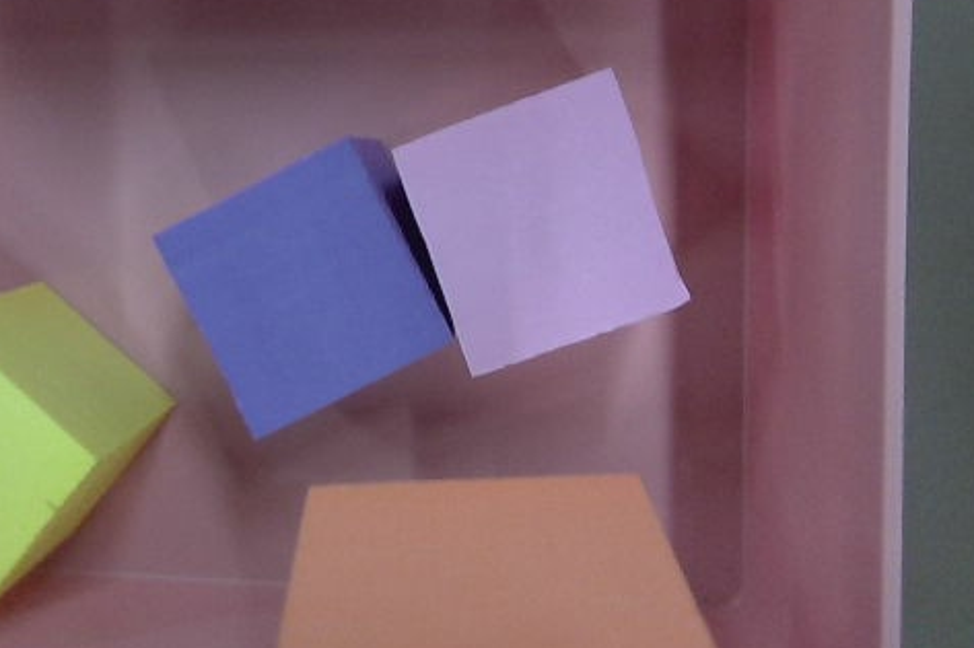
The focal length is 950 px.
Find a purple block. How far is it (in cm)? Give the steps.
Location: (301, 280)
Opposite edges: (207, 336), (415, 232)
Size in pixels = sqrt((415 - 207)^2 + (336 - 232)^2) = 233 px
Real size ≈ 6.3 cm
Distance = focal length * real size / size in pixels = 950 * 6.3 / 233 = 25.7 cm
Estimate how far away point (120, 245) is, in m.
0.325
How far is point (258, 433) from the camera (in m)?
0.257
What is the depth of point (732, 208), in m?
0.300
